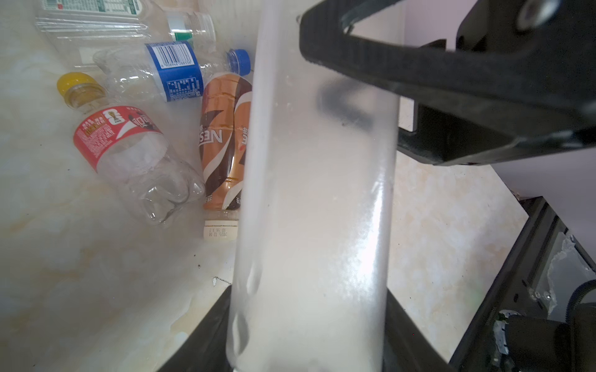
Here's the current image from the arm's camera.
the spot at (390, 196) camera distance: 7.0 cm
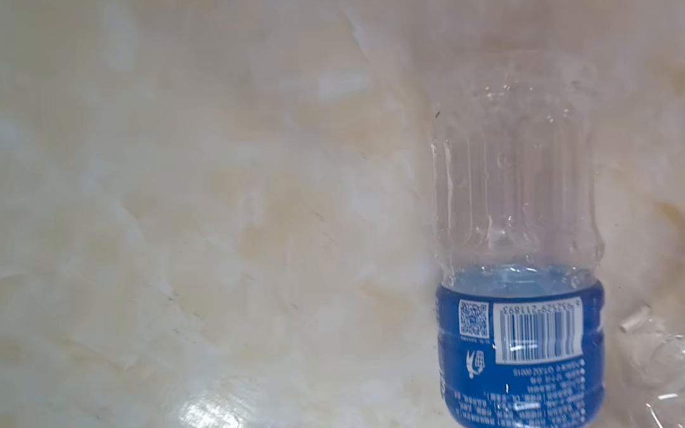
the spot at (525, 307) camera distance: 12.7 cm
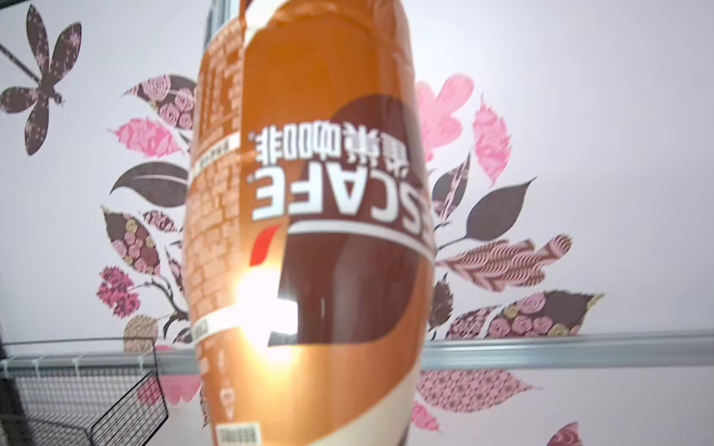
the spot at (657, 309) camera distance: 53.3 cm
